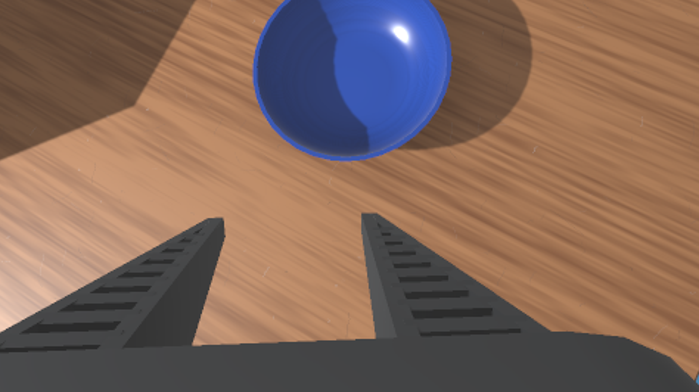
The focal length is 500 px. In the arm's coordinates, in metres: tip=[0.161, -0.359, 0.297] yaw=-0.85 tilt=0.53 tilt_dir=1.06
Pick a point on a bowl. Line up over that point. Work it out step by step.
Bowl: at (351, 65)
Where the gripper would land: (375, 248)
Offset right in the image ~ -0.012 m
Offset up in the image ~ 0.135 m
Image right, in the arm's axes = (cos(yaw), sin(yaw)) = (cos(-0.85), sin(-0.85)) = (0.660, -0.751)
Image up, in the arm's axes = (-sin(yaw), cos(yaw)) = (0.751, 0.660)
Move = offset right * image right + offset up * image up = -0.012 * (0.660, -0.751) + 0.135 * (0.751, 0.660) = (0.093, 0.098) m
New position = tip + move = (0.161, -0.359) + (0.093, 0.098) = (0.254, -0.261) m
Distance to move = sqrt(0.093**2 + 0.098**2) = 0.135 m
Lined up already (within 0.02 m)? 0.135 >= 0.02, so no
